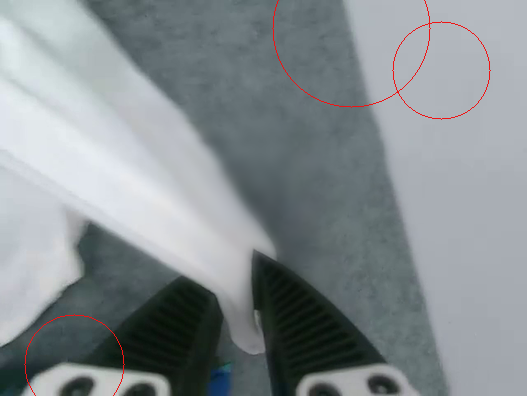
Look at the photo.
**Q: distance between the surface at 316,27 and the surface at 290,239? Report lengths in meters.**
around 0.174 meters

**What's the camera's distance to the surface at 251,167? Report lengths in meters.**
around 0.287 meters

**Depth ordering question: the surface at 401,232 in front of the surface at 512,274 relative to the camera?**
no

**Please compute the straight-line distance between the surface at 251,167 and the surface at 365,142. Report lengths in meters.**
around 0.121 meters

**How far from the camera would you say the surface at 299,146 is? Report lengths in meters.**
around 0.307 meters

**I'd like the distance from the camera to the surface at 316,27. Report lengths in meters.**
around 0.300 meters

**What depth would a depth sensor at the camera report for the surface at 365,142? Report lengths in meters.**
around 0.345 meters

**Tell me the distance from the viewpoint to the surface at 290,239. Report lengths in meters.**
around 0.314 meters

